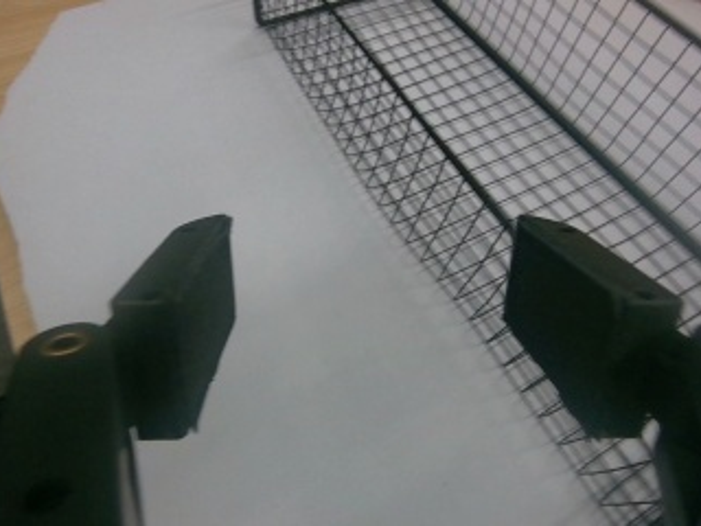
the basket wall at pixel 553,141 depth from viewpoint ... 30.1 centimeters.
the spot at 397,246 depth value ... 25.6 centimeters.
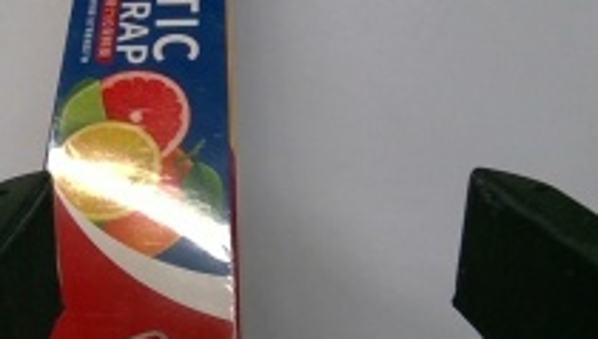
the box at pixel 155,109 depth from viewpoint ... 17.1 centimeters.
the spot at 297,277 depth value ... 21.1 centimeters.
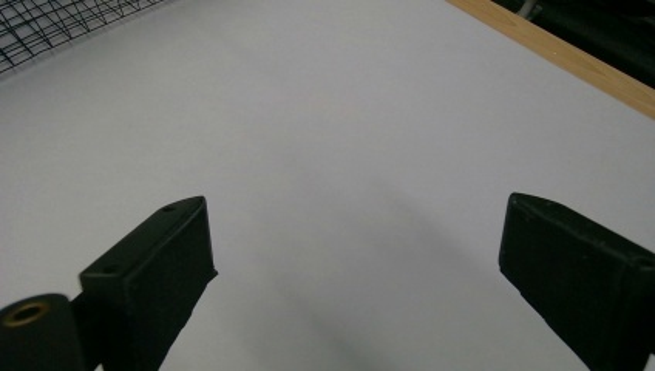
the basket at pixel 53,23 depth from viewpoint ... 24.7 centimeters.
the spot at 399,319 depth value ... 17.2 centimeters.
